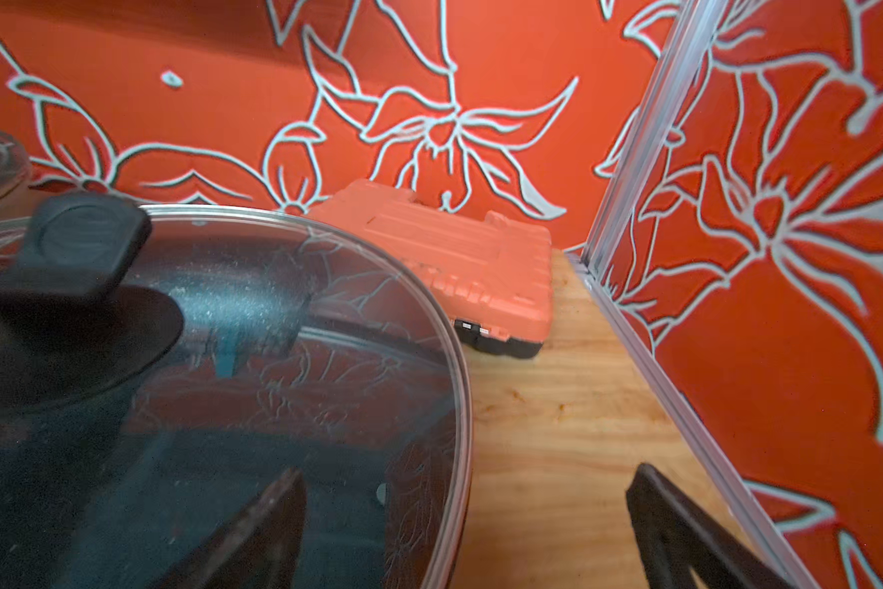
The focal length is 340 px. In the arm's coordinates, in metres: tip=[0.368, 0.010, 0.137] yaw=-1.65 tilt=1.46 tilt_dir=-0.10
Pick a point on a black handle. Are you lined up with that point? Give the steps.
Black handle: at (88, 232)
Where the gripper would land if lowered straight down: (452, 542)
Offset right in the image ≈ -0.147 m
Offset up in the image ≈ 0.061 m
Image right, in the arm's axes = (cos(yaw), sin(yaw)) = (cos(-1.65), sin(-1.65)) = (-0.079, -0.997)
Image up, in the arm's axes = (-sin(yaw), cos(yaw)) = (0.997, -0.079)
Move = offset right × image right + offset up × image up = -0.147 × (-0.079, -0.997) + 0.061 × (0.997, -0.079) = (0.072, 0.142) m
New position = tip + move = (0.368, 0.010) + (0.072, 0.142) = (0.440, 0.152) m
Distance to move = √(0.072² + 0.142²) = 0.159 m
Lined up (within 0.02 m)? 0.159 ≥ 0.02, so no
